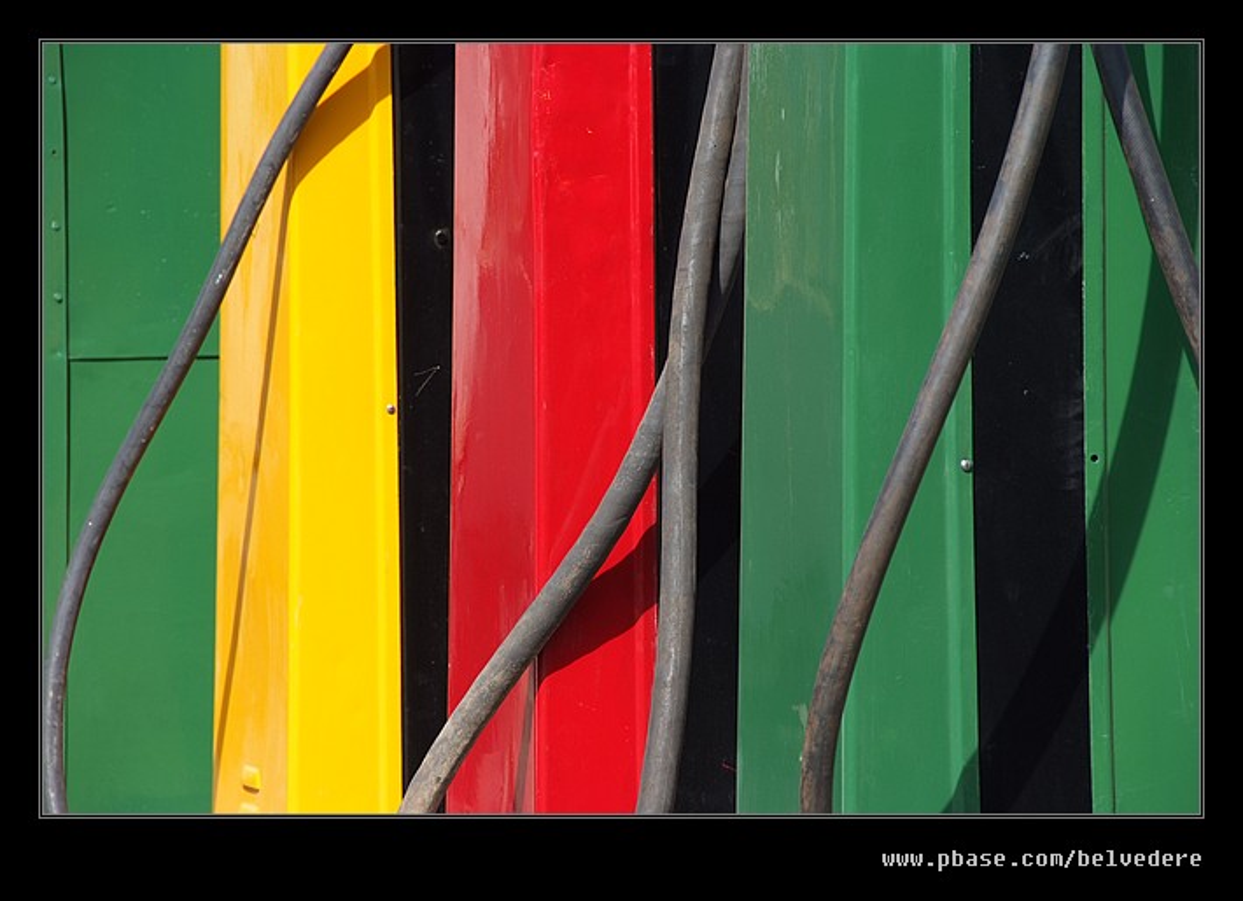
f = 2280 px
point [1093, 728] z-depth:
177 centimeters
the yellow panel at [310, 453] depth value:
206 centimeters
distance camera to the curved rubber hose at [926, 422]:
156 centimeters
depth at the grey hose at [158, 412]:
205 centimeters
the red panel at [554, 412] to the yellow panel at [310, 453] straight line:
28 centimeters
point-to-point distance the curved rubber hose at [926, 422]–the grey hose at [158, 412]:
79 centimeters
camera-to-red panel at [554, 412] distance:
190 centimeters
